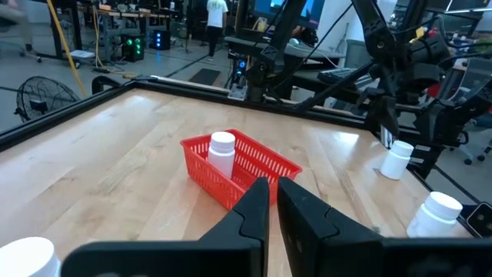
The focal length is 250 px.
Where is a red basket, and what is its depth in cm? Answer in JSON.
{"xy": [258, 162], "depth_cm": 41.2}
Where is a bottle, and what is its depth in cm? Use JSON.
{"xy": [221, 150], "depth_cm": 35.8}
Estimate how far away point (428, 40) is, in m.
0.50
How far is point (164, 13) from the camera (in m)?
4.37
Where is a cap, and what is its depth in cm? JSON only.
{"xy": [443, 205], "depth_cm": 30.8}
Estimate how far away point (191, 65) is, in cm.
394.3
